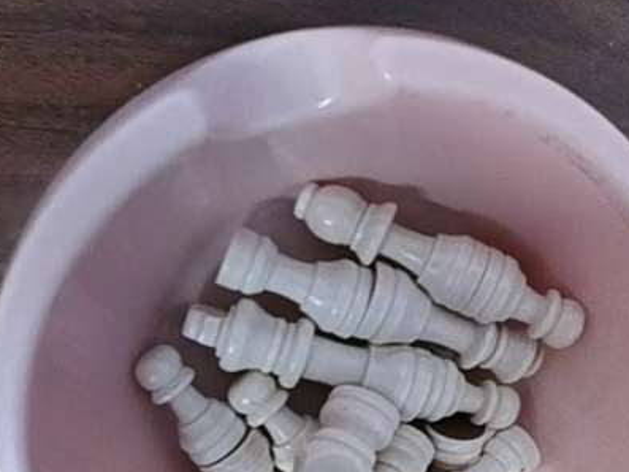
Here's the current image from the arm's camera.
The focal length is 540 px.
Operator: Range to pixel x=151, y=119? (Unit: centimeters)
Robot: Roughly 7.2 centimeters from the viewpoint.
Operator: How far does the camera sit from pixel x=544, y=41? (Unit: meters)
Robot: The camera is 0.130 meters from pixel x=544, y=41.
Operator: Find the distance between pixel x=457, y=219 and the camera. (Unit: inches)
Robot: Pixel x=457, y=219 sits about 4.6 inches away.
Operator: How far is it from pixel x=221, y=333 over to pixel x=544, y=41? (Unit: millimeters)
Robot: Somewhere around 112 millimeters.
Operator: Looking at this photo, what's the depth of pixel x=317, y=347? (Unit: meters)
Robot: 0.115 meters or so.
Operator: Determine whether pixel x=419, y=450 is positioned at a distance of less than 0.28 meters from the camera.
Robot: Yes.
